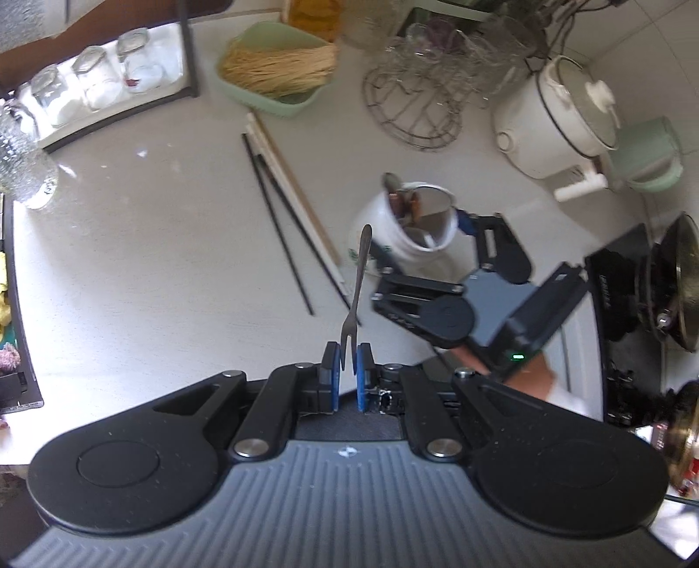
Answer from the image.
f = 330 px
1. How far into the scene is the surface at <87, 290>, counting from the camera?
The surface at <87, 290> sits about 30.1 centimetres away.
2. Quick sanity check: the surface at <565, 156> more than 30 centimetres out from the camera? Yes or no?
Yes.
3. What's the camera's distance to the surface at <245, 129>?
Its depth is about 38.2 centimetres.
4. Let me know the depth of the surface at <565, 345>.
53.8 centimetres.
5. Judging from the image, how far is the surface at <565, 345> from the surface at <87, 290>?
That's roughly 79.2 centimetres.
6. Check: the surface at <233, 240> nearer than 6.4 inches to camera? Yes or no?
No.
